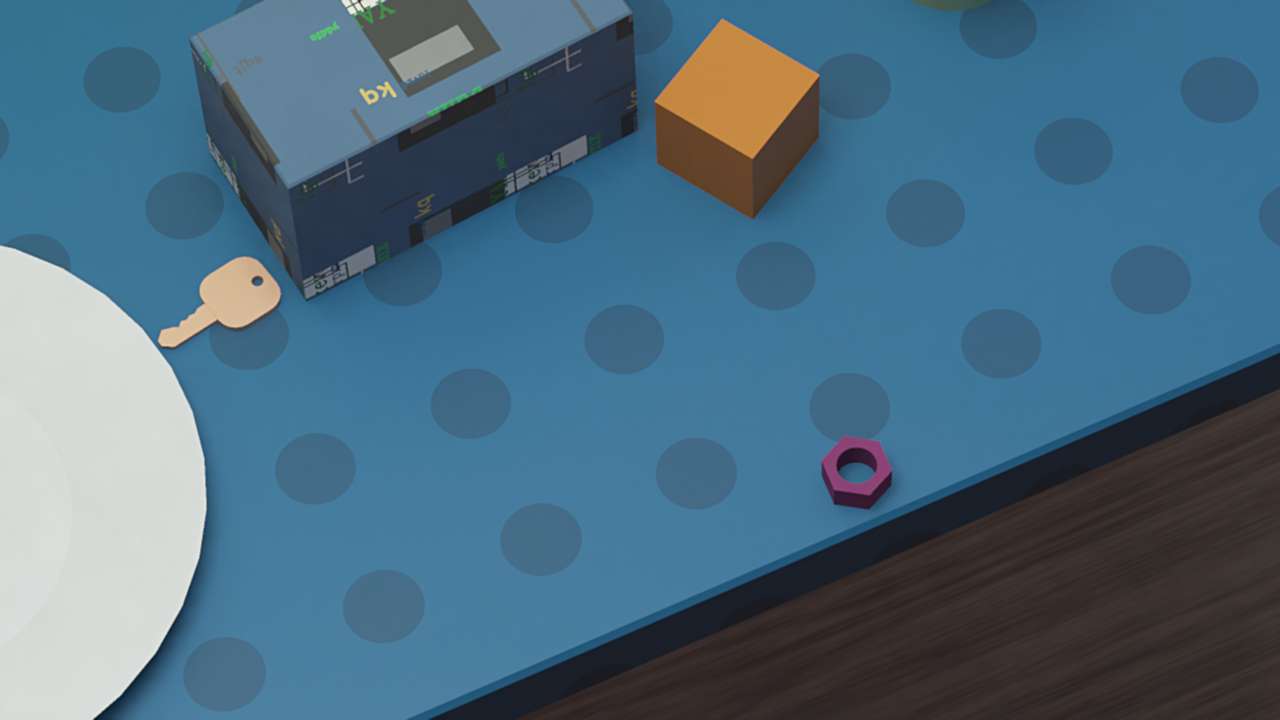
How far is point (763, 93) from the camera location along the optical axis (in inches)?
64.49

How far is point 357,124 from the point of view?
1596 mm

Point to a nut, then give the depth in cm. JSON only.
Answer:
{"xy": [862, 455], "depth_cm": 161.0}

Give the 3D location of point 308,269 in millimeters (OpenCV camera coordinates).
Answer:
(-105, -29, 1632)

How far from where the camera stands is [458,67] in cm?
160.6

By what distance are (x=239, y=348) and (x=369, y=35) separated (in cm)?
11.0

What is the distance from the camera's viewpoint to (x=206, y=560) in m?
1.604

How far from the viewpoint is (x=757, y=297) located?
1.645m

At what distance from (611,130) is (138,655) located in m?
0.237

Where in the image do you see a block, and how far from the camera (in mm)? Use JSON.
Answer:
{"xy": [737, 119], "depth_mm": 1634}

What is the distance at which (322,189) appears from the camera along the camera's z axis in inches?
62.90

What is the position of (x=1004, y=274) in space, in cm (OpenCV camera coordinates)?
(11.6, -2.7, 164.7)

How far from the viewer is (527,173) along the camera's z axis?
165.9cm

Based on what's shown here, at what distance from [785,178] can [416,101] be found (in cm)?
13.5

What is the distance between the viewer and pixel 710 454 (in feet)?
5.308
